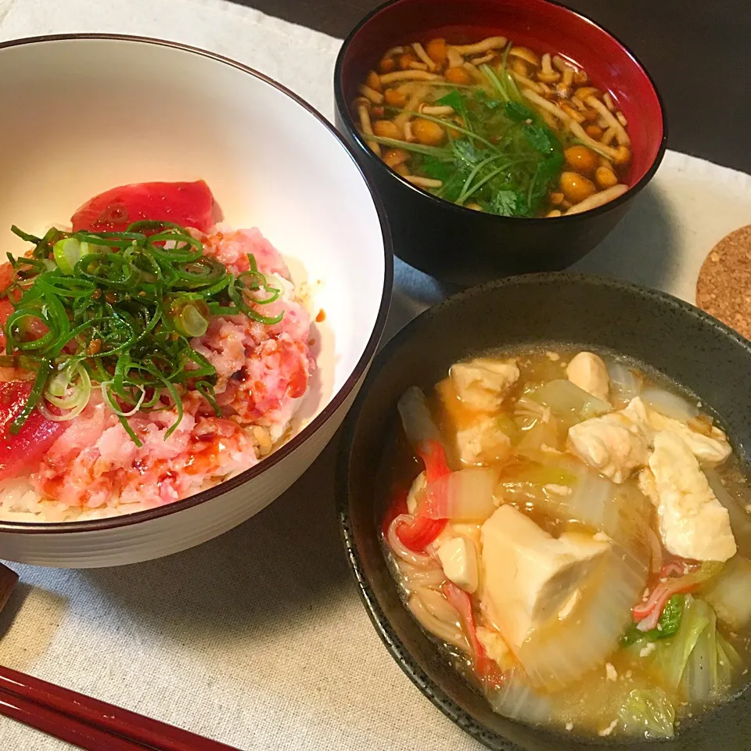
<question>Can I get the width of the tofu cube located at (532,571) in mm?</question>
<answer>35</answer>
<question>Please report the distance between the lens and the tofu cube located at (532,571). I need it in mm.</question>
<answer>310</answer>
